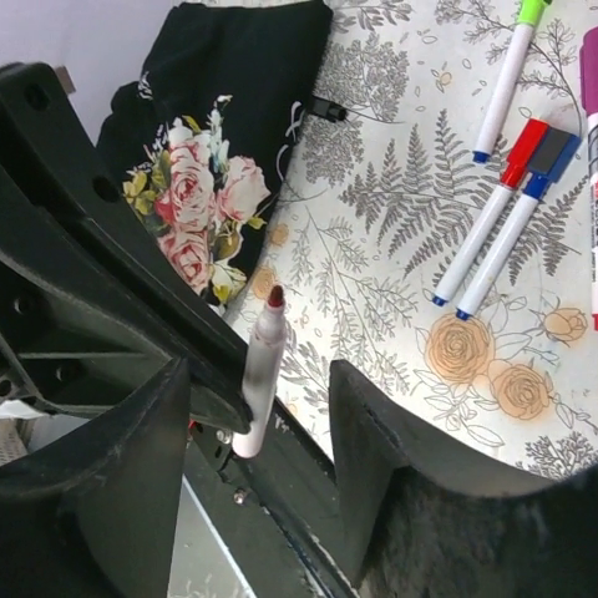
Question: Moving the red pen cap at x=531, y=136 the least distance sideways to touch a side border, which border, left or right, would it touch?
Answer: right

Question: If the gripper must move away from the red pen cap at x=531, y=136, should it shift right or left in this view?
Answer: left

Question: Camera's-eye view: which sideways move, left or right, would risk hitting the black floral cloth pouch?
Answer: left

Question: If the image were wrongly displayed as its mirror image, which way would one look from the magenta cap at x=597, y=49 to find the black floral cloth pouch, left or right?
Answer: right

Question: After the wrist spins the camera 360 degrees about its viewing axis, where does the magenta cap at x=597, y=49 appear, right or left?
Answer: right

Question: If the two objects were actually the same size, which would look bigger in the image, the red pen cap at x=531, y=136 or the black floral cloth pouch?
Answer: the red pen cap

